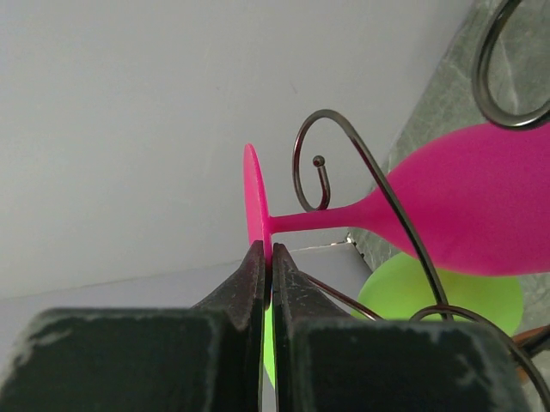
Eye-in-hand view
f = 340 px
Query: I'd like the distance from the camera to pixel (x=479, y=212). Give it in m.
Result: around 0.145 m
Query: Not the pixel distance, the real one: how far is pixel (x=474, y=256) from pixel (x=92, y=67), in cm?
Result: around 34.6 cm
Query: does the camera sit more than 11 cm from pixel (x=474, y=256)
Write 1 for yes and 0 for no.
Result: 1
